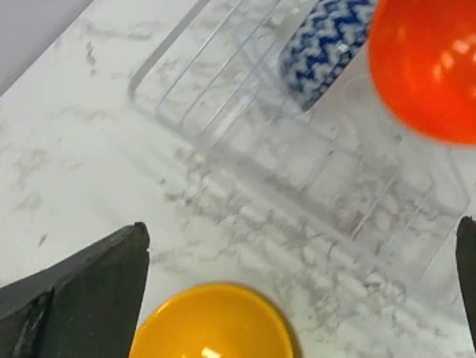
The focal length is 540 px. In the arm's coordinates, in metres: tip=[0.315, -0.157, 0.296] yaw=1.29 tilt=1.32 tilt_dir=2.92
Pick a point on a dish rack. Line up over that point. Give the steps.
Dish rack: pixel (252, 119)
Spot straight below the gripper: (391, 346)
Offset right in the image ≈ -0.114 m
Offset up in the image ≈ 0.205 m
Image right, in the arm's axes = (cos(yaw), sin(yaw)) = (cos(1.29), sin(1.29)) = (0.277, 0.961)
Image up, in the arm's axes = (-sin(yaw), cos(yaw)) = (-0.961, 0.277)
Move = offset right · image right + offset up · image up = -0.114 · (0.277, 0.961) + 0.205 · (-0.961, 0.277) = (-0.229, -0.053) m
Goal = tip + move = (0.315, -0.157) + (-0.229, -0.053) = (0.086, -0.210) m
Length of the move = √((-0.229)² + (-0.053)²) = 0.235 m
Already lined up (within 0.02 m)? 0.235 ≥ 0.02, so no
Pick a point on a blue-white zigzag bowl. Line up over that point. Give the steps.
Blue-white zigzag bowl: pixel (327, 42)
Spot straight below the gripper: (391, 346)
Offset right in the image ≈ -0.021 m
Offset up in the image ≈ 0.191 m
Image right, in the arm's axes = (cos(yaw), sin(yaw)) = (cos(1.29), sin(1.29)) = (0.277, 0.961)
Image up, in the arm's axes = (-sin(yaw), cos(yaw)) = (-0.961, 0.277)
Move = offset right · image right + offset up · image up = -0.021 · (0.277, 0.961) + 0.191 · (-0.961, 0.277) = (-0.189, 0.033) m
Goal = tip + move = (0.315, -0.157) + (-0.189, 0.033) = (0.126, -0.124) m
Length of the move = √((-0.189)² + 0.033²) = 0.192 m
Already lined up (within 0.02 m)? 0.192 ≥ 0.02, so no
